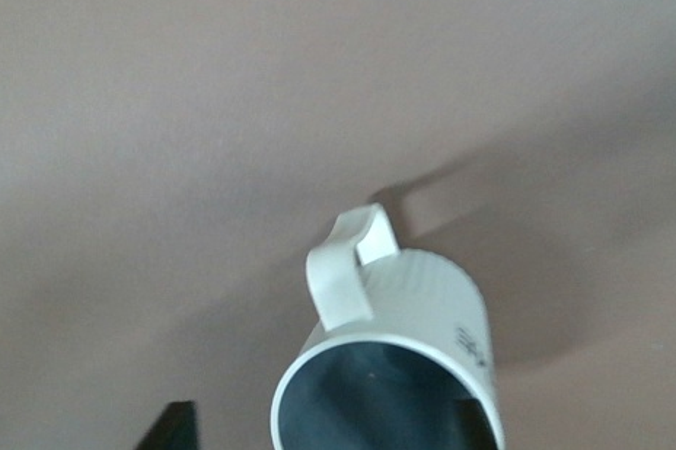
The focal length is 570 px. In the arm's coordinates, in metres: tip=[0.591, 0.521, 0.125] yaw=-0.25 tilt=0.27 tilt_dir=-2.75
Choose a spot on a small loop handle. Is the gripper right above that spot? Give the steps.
Small loop handle: pixel (347, 262)
Where the gripper would land: (396, 257)
Error right in the picture ≈ -0.004 m
Error up in the picture ≈ 0.031 m
Picture right, in the arm's axes = (cos(yaw), sin(yaw)) = (cos(-0.25), sin(-0.25)) = (0.969, -0.247)
Picture up, in the arm's axes = (-sin(yaw), cos(yaw)) = (0.247, 0.969)
Move = error right × picture right + error up × picture up = -0.004 × (0.969, -0.247) + 0.031 × (0.247, 0.969) = (0.004, 0.031) m
Goal = tip + move = (0.591, 0.521) + (0.004, 0.031) = (0.595, 0.552) m
Length of the move = √(0.004² + 0.031²) = 0.031 m
Lined up (within 0.02 m)? 0.031 ≥ 0.02, so no
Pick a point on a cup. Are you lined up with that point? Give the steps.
Cup: pixel (391, 408)
Where the gripper would land: (396, 257)
Error right in the picture ≈ 0.007 m
Error up in the picture ≈ -0.050 m
Picture right, in the arm's axes = (cos(yaw), sin(yaw)) = (cos(-0.25), sin(-0.25)) = (0.969, -0.247)
Picture up, in the arm's axes = (-sin(yaw), cos(yaw)) = (0.247, 0.969)
Move = error right × picture right + error up × picture up = 0.007 × (0.969, -0.247) + (-0.050) × (0.247, 0.969) = (-0.006, -0.050) m
Goal = tip + move = (0.591, 0.521) + (-0.006, -0.050) = (0.585, 0.471) m
Length of the move = √((-0.006)² + (-0.050)²) = 0.050 m
Lined up (within 0.02 m)? 0.050 ≥ 0.02, so no
